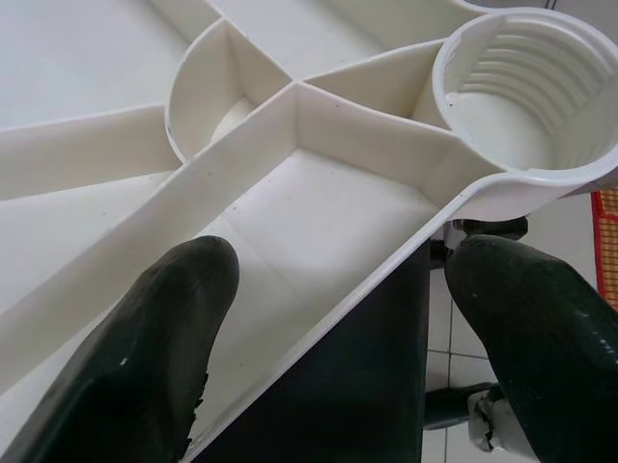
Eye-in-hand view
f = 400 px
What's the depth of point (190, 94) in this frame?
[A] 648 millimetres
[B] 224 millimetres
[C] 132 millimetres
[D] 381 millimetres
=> [C]
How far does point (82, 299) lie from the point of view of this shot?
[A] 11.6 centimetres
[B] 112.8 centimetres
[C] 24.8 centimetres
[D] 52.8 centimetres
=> [A]
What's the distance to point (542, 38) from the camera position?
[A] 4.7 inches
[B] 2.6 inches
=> [A]
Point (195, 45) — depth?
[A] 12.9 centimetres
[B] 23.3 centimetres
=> [A]
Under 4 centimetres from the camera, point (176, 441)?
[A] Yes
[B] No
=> [B]
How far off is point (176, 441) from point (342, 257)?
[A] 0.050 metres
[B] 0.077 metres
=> [B]
